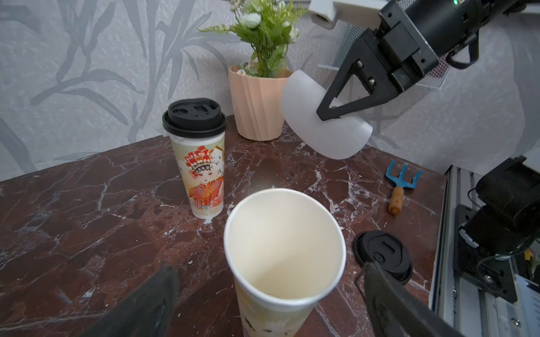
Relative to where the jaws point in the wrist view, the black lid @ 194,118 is 29 mm up.
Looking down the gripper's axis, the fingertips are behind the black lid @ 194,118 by 188 mm.
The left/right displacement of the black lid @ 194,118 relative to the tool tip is 98 mm to the left.
